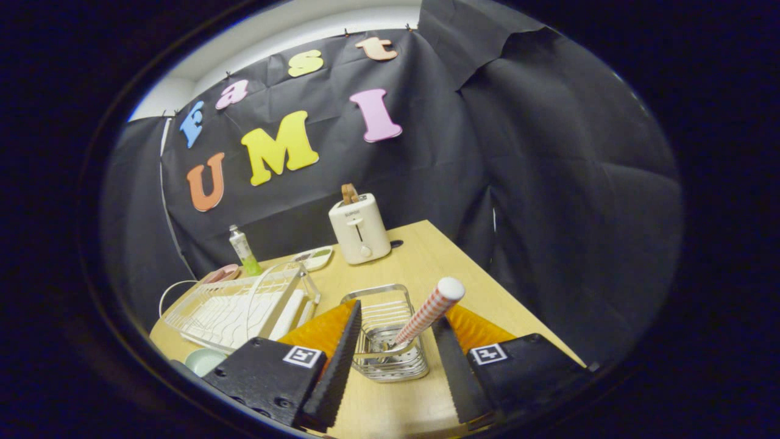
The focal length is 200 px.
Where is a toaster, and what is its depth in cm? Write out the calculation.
Position in the image: (356, 218)
Edge pixels: (336, 237), (382, 221)
Span in pixels = √((382 - 336)² + (237 - 221)²) = 49 px
Real span ≈ 12.0 cm
Distance = focal length · real span / span in pixels = 200 · 12.0 / 49 = 49.0 cm
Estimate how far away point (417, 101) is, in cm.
72.2
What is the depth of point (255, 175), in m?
0.69
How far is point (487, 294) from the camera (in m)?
0.27
